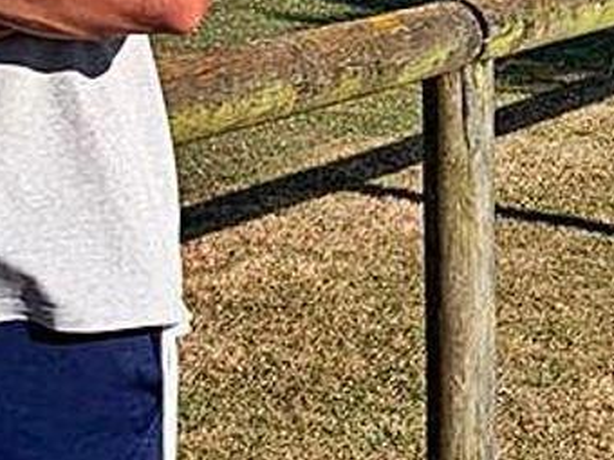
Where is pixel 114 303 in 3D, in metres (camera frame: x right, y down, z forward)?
(-0.19, 0.07, 2.50)

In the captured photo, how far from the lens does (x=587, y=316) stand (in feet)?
19.9

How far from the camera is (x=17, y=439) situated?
254 cm

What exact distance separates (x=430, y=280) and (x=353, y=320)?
2.20 meters

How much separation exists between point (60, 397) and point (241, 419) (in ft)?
9.30

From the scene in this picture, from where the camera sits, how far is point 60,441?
2555 mm

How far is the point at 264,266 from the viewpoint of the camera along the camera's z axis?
6707mm

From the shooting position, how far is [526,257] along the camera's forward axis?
6.69 metres

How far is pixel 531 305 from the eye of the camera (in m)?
6.19

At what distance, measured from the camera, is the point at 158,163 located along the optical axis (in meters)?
2.54

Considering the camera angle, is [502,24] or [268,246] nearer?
[502,24]

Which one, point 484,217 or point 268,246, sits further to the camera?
point 268,246

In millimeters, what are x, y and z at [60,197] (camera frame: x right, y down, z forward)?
(-238, -32, 2457)

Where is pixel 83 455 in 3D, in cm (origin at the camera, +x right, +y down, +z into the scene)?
(-22, 23, 257)

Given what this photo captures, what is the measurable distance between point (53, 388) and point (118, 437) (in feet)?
0.33

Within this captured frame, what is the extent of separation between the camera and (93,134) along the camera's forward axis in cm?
247

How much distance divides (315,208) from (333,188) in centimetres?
27

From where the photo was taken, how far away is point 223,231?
23.4 feet

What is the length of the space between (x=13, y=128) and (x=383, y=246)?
4481mm

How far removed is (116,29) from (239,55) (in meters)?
1.15
